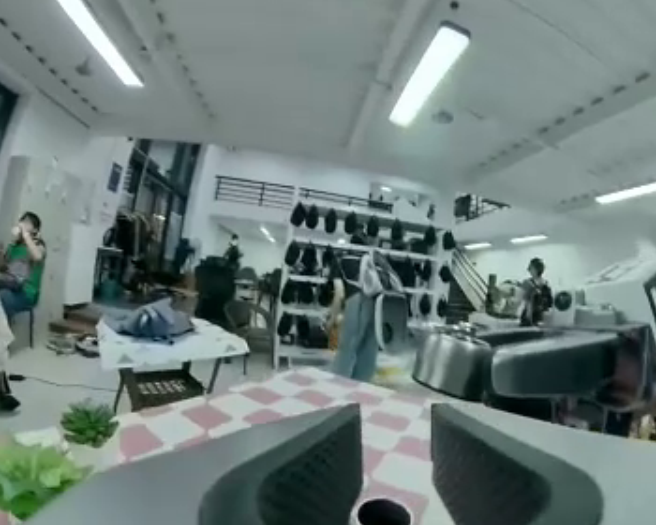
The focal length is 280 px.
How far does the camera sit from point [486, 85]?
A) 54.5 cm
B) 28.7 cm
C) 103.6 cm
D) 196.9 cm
D) 196.9 cm
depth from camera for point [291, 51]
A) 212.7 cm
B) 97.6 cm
A) 212.7 cm
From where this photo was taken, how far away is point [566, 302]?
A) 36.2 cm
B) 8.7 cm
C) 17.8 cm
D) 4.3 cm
C) 17.8 cm
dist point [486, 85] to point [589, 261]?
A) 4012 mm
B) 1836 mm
A) 4012 mm
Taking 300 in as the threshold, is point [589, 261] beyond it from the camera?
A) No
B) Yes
A) No
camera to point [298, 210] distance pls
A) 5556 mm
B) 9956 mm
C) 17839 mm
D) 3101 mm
D) 3101 mm
